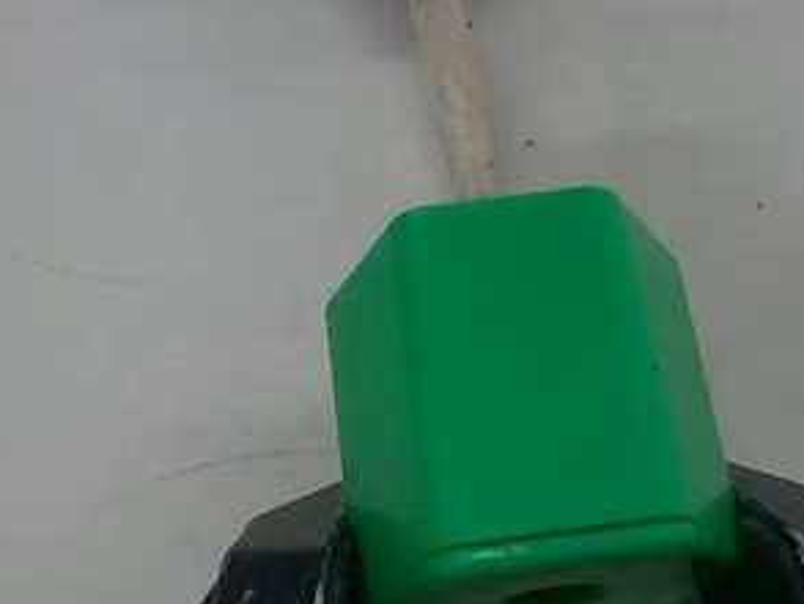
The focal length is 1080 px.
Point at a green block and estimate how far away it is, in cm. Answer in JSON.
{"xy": [533, 465], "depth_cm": 7.6}
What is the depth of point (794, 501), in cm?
8.0
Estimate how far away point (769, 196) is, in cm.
11.4
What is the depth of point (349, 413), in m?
0.090
